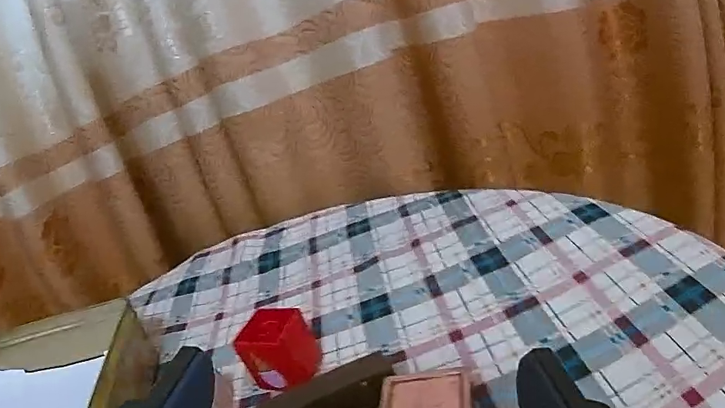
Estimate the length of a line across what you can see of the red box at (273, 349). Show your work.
Actual size ≈ 4.2 cm
Edges: (245, 364), (310, 330)
Size in pixels = √((310 − 245)² + (364 − 330)²) = 73 px
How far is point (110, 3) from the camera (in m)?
0.41
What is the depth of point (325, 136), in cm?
47.8
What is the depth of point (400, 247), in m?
0.36
